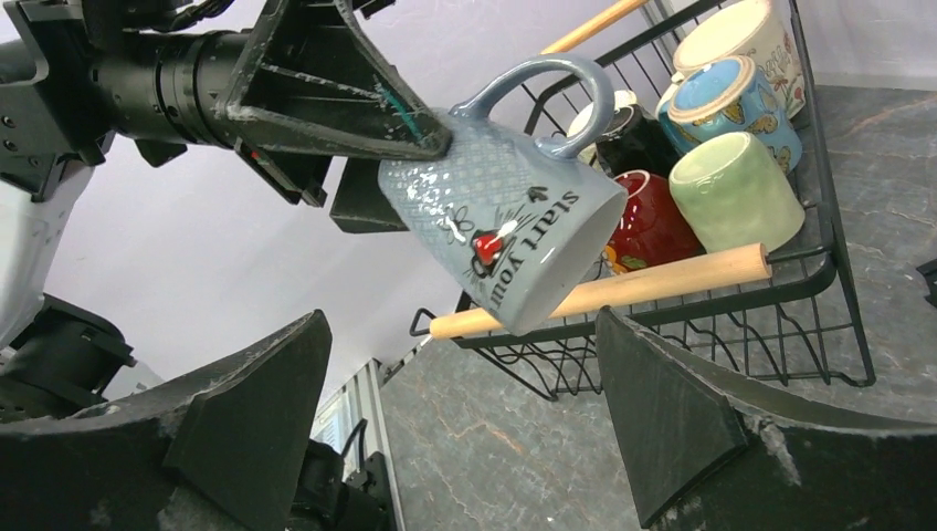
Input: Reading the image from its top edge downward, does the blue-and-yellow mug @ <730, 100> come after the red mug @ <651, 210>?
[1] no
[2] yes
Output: [1] no
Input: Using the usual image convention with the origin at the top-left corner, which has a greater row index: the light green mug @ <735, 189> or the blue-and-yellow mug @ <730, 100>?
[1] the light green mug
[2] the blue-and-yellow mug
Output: [1] the light green mug
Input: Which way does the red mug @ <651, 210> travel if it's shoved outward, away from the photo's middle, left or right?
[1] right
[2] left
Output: [1] right
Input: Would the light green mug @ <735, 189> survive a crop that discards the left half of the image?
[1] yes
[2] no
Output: [1] yes
